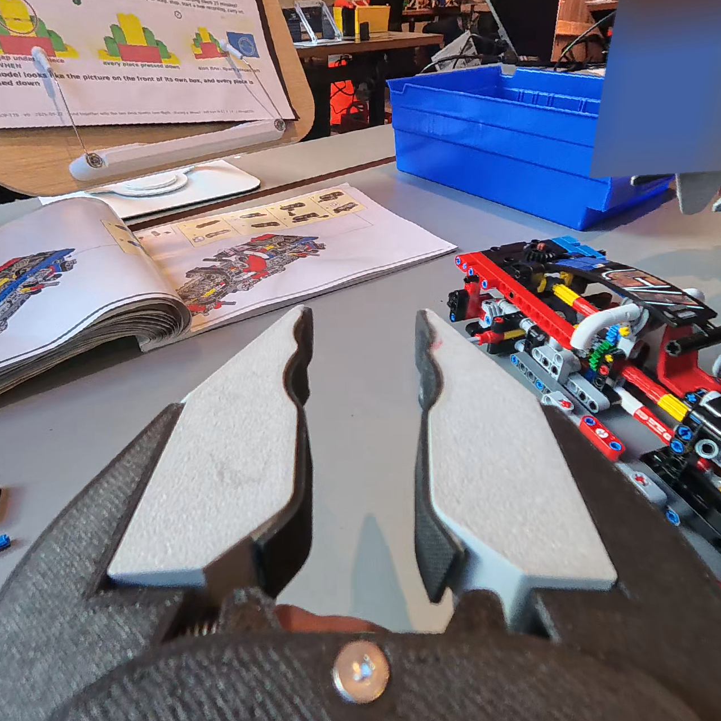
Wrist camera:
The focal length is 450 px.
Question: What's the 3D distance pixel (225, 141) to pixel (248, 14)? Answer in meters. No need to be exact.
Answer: That's roughly 0.16 m.

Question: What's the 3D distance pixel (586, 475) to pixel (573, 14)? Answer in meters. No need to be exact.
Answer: That's roughly 2.72 m.

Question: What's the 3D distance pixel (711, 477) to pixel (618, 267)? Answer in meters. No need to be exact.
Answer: That's roughly 0.11 m.

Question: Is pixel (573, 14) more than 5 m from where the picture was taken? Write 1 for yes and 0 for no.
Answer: 0

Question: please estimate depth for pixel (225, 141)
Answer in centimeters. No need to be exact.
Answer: It's roughly 44 cm from the lens.

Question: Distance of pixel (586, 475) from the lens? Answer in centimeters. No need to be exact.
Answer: Its depth is about 8 cm.

